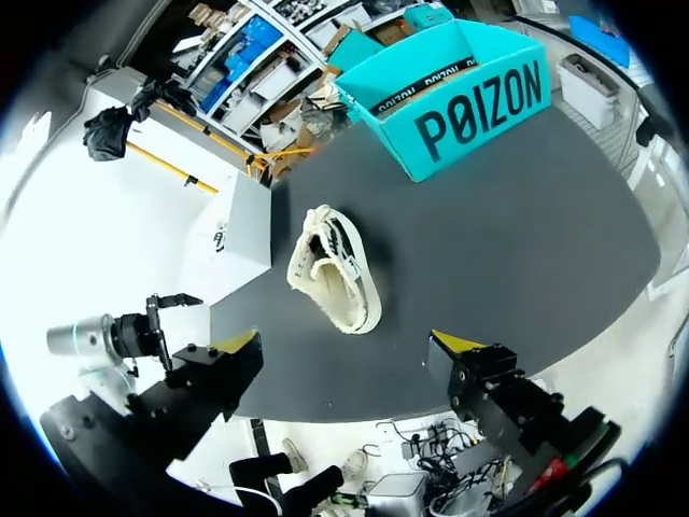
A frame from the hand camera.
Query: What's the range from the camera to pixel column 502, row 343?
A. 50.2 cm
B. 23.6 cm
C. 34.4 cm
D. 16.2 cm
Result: B
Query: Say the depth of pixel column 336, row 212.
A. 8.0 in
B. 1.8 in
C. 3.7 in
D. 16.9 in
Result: D
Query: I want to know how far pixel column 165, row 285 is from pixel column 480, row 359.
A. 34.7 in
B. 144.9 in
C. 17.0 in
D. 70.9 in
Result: D
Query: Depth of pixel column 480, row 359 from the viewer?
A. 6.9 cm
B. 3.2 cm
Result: A
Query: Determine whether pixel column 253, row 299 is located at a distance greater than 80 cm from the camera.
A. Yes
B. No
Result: B
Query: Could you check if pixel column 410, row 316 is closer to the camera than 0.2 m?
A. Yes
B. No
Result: B
